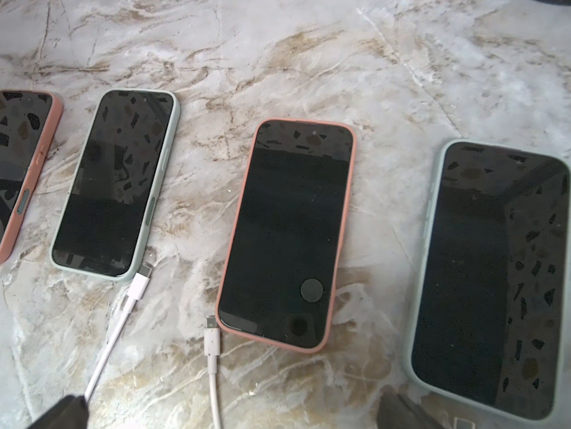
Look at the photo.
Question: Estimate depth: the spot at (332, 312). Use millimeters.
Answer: 205

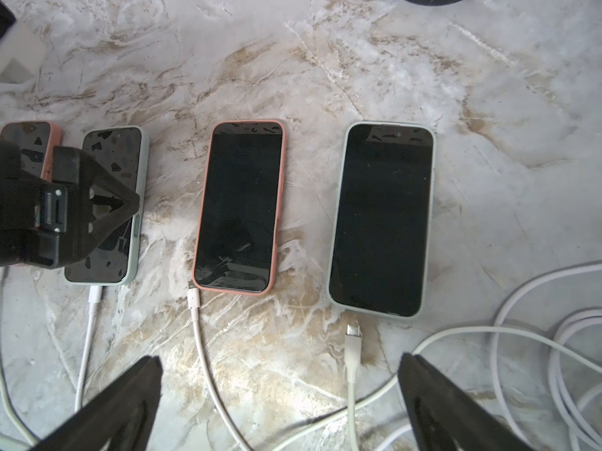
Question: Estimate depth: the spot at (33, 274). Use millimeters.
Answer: 241

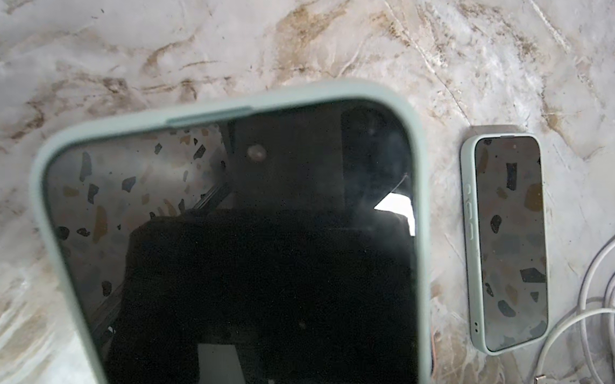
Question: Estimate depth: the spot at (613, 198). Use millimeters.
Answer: 362

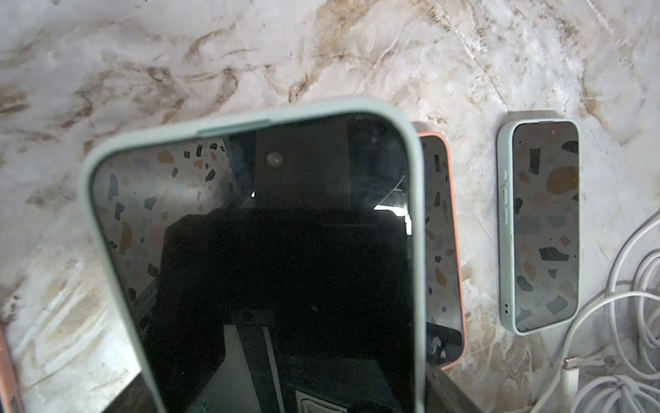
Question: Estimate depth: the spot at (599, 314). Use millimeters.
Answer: 308

